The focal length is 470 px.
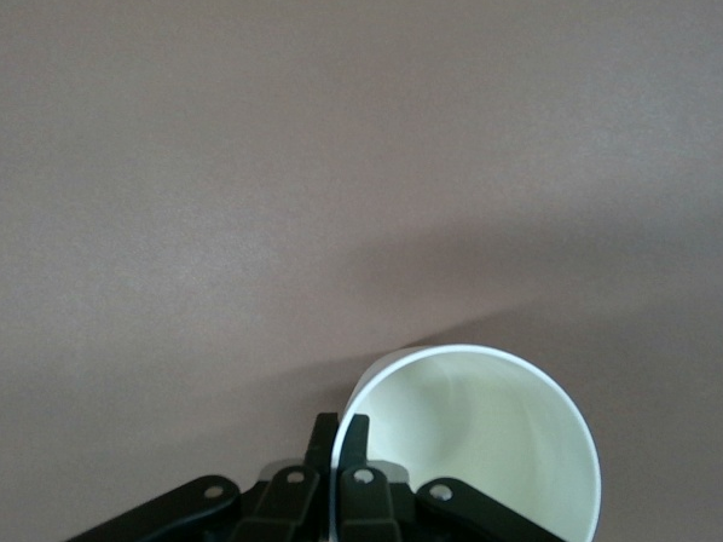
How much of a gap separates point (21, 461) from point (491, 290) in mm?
233

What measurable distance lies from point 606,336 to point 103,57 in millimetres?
261

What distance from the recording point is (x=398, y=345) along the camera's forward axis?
0.701 ft

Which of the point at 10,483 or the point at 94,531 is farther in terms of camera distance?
the point at 10,483

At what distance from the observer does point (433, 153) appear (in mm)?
211

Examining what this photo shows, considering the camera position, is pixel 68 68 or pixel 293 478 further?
pixel 68 68

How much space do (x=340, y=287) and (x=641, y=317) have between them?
5.46 inches

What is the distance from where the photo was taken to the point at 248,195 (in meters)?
0.214

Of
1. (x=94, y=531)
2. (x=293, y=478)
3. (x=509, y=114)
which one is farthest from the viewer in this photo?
(x=509, y=114)

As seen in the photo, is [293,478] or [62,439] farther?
[62,439]

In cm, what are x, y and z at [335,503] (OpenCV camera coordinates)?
(-0.7, 6.2, 12.4)

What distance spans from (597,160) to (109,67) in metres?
0.225

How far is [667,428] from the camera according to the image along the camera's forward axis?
21.1 cm

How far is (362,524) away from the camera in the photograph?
91mm

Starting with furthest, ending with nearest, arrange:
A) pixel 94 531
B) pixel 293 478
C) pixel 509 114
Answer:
1. pixel 509 114
2. pixel 293 478
3. pixel 94 531

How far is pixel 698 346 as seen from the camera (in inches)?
8.27

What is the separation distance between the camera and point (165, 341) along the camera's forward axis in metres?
0.216

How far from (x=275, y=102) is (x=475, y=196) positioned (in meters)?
0.100

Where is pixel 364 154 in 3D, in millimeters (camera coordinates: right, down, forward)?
(1, -52, 212)

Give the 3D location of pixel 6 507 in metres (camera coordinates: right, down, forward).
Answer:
(-0.167, 0.111, 0.220)

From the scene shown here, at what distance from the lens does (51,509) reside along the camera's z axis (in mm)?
219

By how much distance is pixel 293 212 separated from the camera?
0.700 ft

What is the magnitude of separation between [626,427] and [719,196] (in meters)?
0.114
